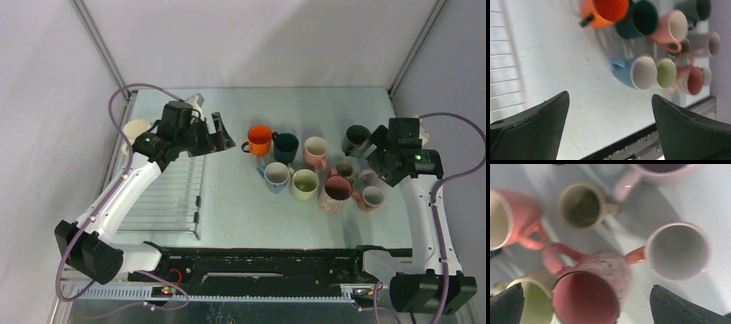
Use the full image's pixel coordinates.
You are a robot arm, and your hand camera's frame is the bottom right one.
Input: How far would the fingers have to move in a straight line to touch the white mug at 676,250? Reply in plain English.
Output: The straight-line distance between the gripper tips and the white mug at 676,250 is 8.0 inches.
